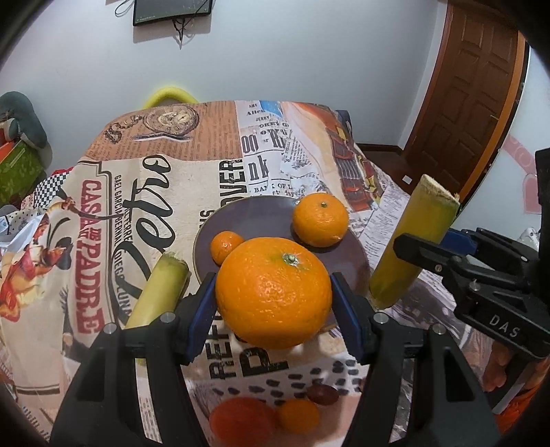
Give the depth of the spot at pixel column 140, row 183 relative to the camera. 0.275 metres
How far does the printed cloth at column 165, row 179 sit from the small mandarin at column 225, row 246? 0.176 metres
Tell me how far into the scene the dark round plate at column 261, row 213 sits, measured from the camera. 0.272 metres
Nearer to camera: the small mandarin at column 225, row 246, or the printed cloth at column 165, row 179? The small mandarin
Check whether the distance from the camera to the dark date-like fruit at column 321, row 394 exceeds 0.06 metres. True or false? True
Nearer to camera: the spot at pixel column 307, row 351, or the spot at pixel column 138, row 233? The spot at pixel column 307, row 351
